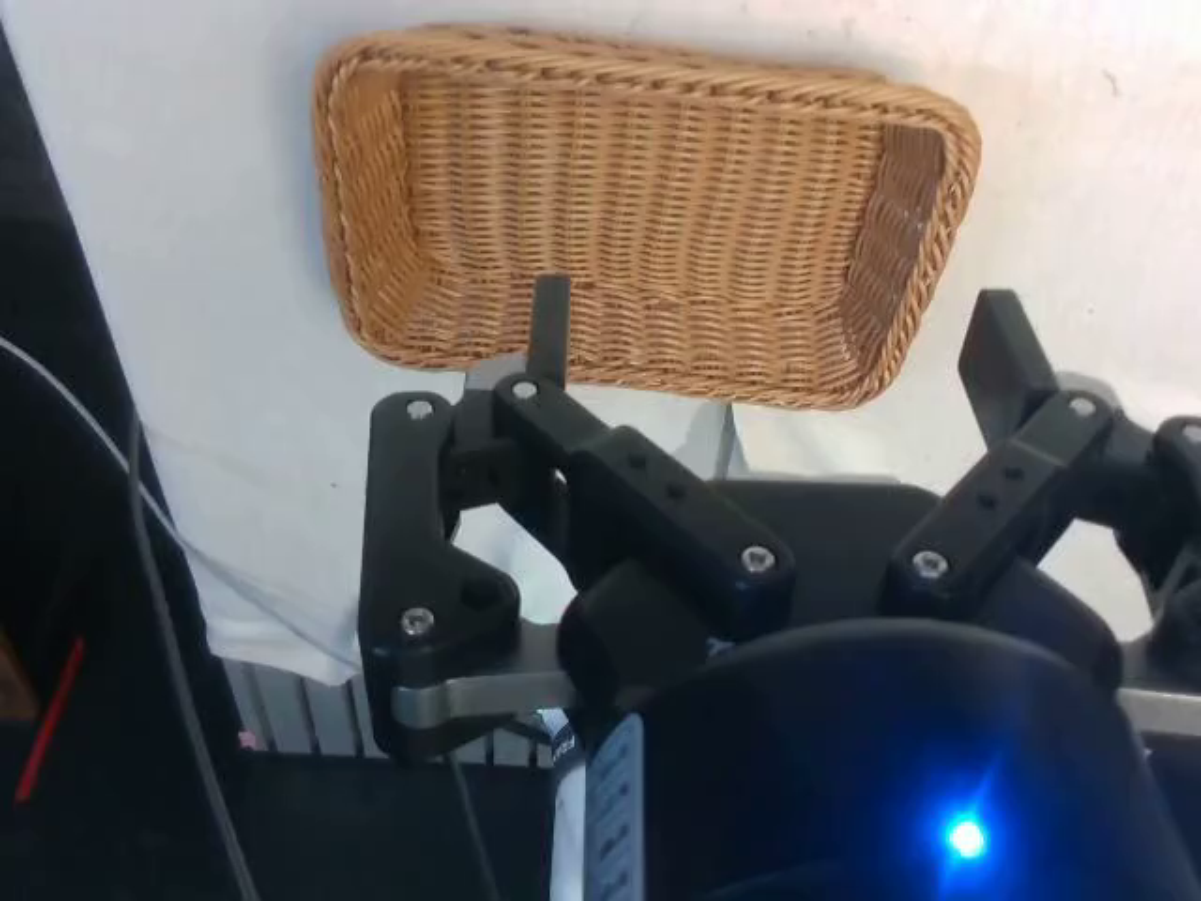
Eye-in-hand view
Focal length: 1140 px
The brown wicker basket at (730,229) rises seven centimetres from the table.
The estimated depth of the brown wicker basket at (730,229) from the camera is sixty centimetres.
